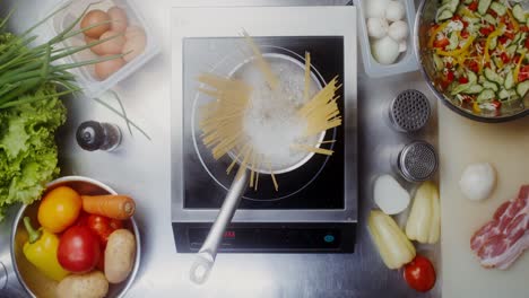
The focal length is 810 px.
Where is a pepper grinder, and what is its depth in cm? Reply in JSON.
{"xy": [98, 136], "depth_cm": 135.9}
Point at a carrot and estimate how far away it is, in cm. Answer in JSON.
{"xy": [109, 206], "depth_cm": 133.4}
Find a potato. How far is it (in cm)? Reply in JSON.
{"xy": [120, 255], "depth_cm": 132.6}
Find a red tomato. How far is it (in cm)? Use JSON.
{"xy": [78, 250], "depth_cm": 130.5}
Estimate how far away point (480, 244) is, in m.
1.432
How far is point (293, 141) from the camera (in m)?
1.304
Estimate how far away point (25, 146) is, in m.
1.275
